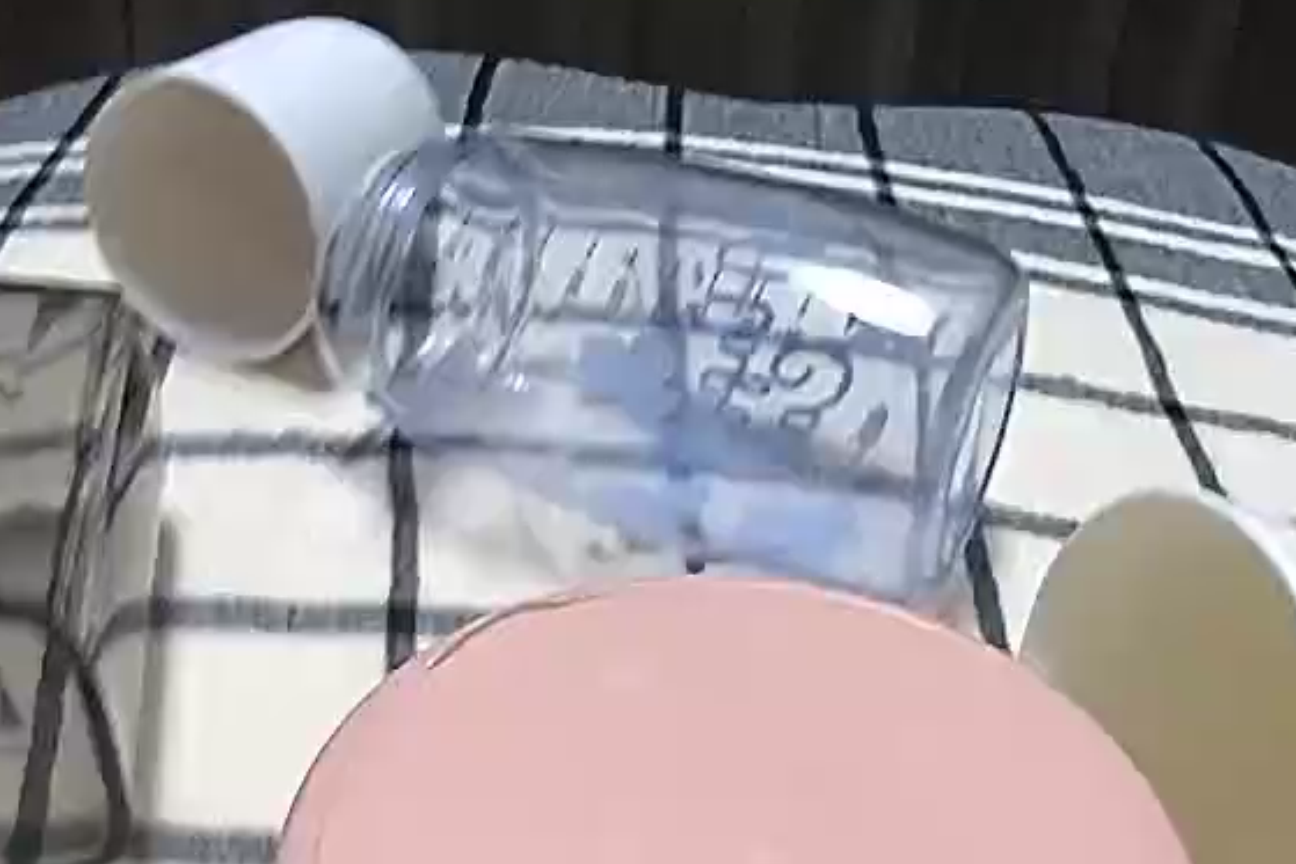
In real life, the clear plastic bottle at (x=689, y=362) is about 0.131 m long.
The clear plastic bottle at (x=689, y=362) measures 0.073 m across.
